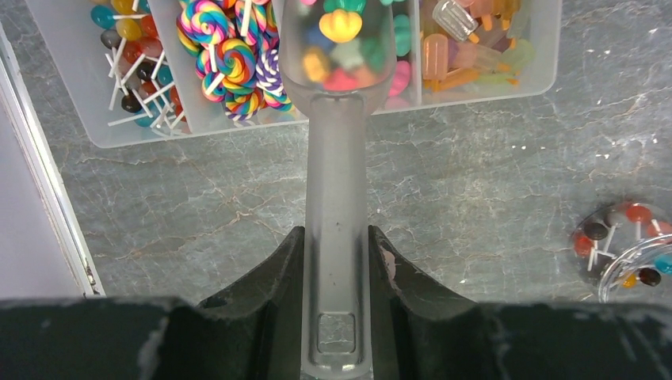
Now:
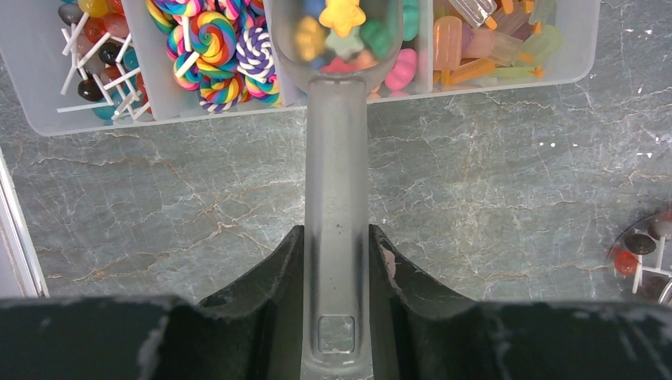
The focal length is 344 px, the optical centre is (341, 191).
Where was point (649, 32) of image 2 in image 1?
[607, 52]
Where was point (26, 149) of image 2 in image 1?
[71, 150]
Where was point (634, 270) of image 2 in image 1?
[589, 252]
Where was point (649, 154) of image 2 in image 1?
[606, 156]
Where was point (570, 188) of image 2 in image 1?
[538, 184]
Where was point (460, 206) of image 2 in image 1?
[444, 198]
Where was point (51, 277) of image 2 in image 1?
[97, 256]
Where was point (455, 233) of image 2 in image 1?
[439, 220]
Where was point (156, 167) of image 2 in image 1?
[182, 166]
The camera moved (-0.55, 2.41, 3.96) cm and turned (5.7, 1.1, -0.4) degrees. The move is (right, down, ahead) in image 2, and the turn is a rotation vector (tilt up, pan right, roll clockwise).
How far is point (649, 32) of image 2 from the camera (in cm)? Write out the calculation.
Same point in image 1: (607, 52)
Lens distortion: small
Corrected for the turn = (607, 52) rotated by (-5.7, -1.1, 0.4) degrees = (589, 94)
Disparity in y = 94 - 32 = 62 px
Pixels from centre = 94 - 191 = -97 px
Depth = (focal length · move down - pixels from centre · move ahead) / disparity = (344 · 2.41 - (-97) · 3.96) / 62 = (829.04 - (-384.12)) / 62 = 1213.16 / 62 = 19.6 cm
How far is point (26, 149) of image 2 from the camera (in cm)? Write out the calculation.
Same point in image 1: (71, 150)
Lens distortion: small
Corrected for the turn = (71, 150) rotated by (-5.7, -1.1, 0.4) degrees = (62, 182)
Disparity in x = 62 - 26 = 36 px
Pixels from centre = 62 - 341 = -279 px
Depth = (focal length · move right - pixels from centre · move ahead) / disparity = (344 · (-0.55) - (-279) · 3.96) / 36 = (-189.2 - (-1104.84)) / 36 = 915.64 / 36 = 25.4 cm
